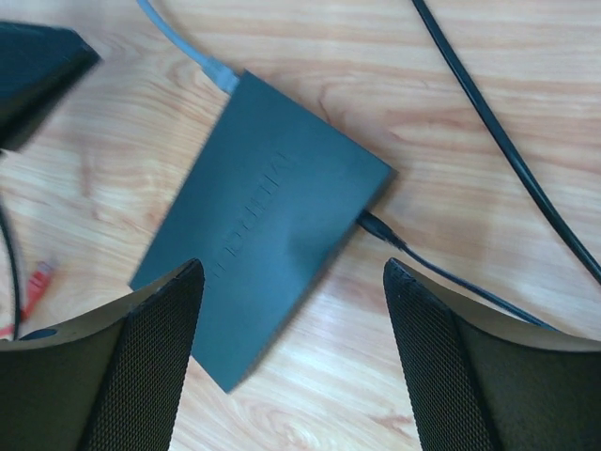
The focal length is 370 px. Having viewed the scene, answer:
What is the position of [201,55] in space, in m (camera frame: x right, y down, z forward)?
(-0.059, -0.104, 0.224)

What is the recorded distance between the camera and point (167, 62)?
0.252 metres

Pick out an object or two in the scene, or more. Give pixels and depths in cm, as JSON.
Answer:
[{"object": "switch", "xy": [273, 216], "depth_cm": 19.5}]

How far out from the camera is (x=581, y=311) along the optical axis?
159 millimetres

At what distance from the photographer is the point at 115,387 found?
78mm

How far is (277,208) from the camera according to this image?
0.635 feet

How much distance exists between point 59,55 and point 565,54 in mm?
242

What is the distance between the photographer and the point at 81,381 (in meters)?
0.066

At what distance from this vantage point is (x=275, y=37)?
0.714 ft

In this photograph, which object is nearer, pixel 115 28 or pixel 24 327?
pixel 115 28

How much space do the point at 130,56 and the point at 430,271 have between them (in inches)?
10.07

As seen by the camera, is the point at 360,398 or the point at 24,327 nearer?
the point at 360,398

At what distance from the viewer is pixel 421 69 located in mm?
184

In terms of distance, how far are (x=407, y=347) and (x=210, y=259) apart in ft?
0.418

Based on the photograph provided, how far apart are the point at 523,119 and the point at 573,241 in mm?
59

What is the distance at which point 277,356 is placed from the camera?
0.731ft

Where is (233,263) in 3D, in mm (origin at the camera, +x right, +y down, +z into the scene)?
(-36, 22, 206)

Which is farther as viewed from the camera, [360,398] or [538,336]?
[360,398]
